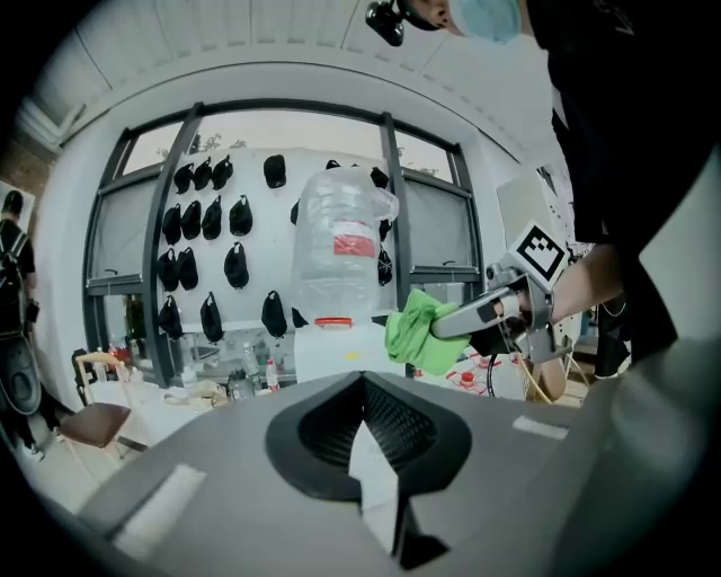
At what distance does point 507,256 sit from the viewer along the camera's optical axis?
0.526ft

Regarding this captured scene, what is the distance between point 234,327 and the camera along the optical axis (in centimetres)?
88.3

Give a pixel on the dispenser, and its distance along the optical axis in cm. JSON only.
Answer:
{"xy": [335, 352], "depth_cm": 38.3}

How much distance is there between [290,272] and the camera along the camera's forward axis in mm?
990

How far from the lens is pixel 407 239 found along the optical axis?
1.15 metres

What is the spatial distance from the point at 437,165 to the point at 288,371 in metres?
2.27

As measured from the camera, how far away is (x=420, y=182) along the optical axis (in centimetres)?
123.4

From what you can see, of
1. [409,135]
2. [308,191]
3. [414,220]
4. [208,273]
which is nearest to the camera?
[308,191]

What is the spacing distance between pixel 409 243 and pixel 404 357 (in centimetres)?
109.2

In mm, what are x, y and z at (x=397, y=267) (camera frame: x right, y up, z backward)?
(256, 144, -1157)

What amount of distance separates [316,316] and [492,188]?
6.114 feet

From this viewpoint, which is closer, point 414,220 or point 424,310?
point 424,310

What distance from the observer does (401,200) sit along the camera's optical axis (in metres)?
1.14

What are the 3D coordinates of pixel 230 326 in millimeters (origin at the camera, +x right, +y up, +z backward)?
(-792, -232, -875)

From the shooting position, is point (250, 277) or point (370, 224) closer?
point (370, 224)

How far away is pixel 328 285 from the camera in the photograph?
435mm

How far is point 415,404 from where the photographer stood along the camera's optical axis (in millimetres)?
67

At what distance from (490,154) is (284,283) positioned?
7.675 feet

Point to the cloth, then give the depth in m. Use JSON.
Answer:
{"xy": [421, 330], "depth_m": 0.177}
